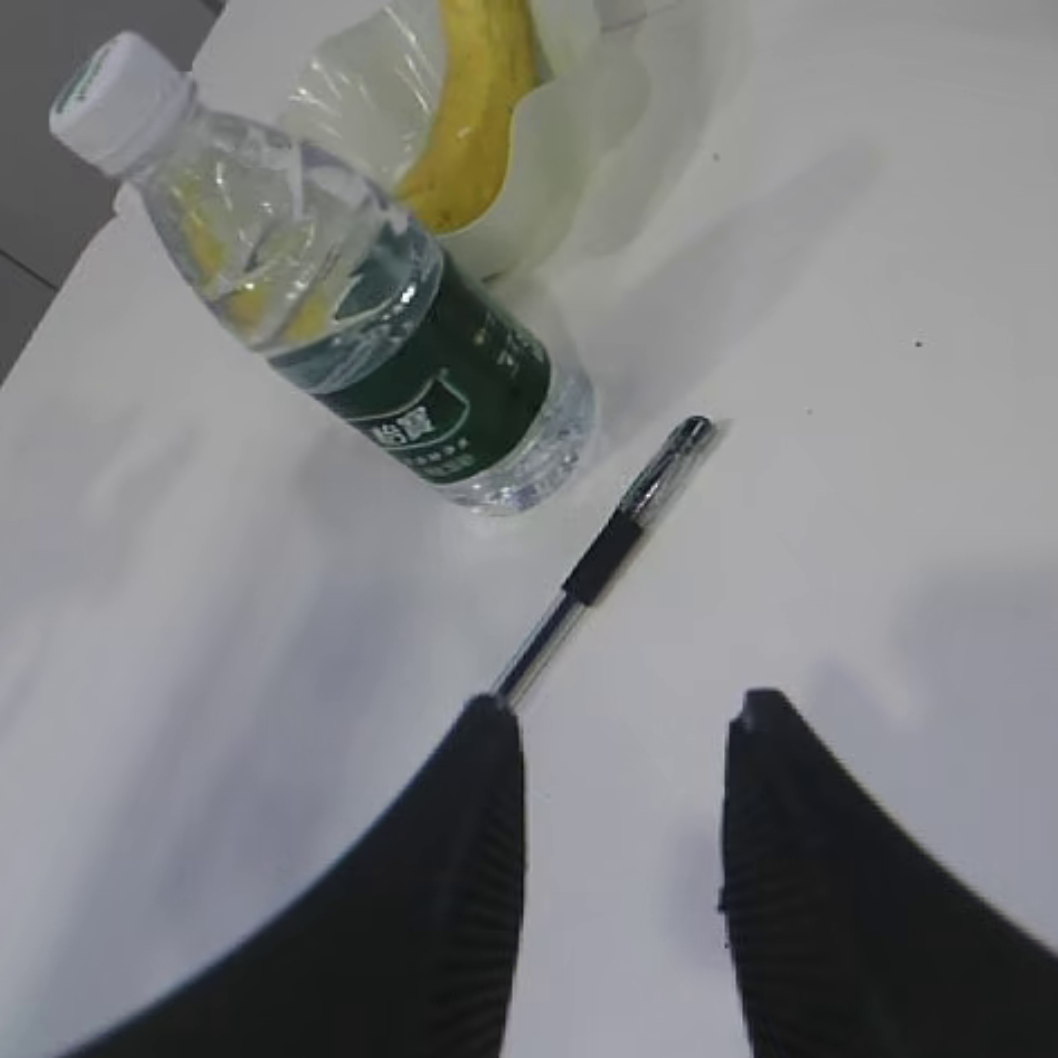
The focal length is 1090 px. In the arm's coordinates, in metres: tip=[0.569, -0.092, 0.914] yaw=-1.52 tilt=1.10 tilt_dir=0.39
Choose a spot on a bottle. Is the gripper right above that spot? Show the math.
Bottle: at (379, 314)
Where the gripper would land: (1001, 935)
Error right in the image ≈ -0.115 m
Error up in the image ≈ 0.164 m
Image right, in the arm's axes = (cos(yaw), sin(yaw)) = (cos(-1.52), sin(-1.52)) = (0.051, -0.999)
Image up, in the arm's axes = (-sin(yaw), cos(yaw)) = (0.999, 0.051)
Move = error right * image right + error up * image up = -0.115 * (0.051, -0.999) + 0.164 * (0.999, 0.051) = (0.158, 0.123) m
New position = tip + move = (0.569, -0.092) + (0.158, 0.123) = (0.727, 0.031) m
Distance to move = sqrt(0.158^2 + 0.123^2) = 0.200 m
Lined up (within 0.02 m)? 0.200 >= 0.02, so no
